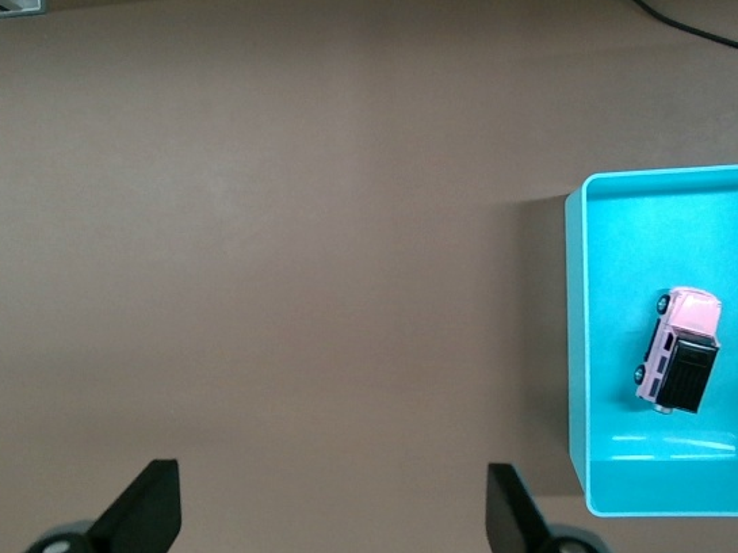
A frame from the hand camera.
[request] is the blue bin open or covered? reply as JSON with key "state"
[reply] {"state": "open"}
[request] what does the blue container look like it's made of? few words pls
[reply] smooth plastic
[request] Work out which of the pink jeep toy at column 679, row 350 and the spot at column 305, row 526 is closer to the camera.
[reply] That would be the pink jeep toy at column 679, row 350.
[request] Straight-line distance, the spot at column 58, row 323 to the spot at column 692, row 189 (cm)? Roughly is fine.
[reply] Close to 75 centimetres.
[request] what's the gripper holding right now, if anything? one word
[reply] nothing
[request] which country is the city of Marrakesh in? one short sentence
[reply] Marrakesh is in Morocco.
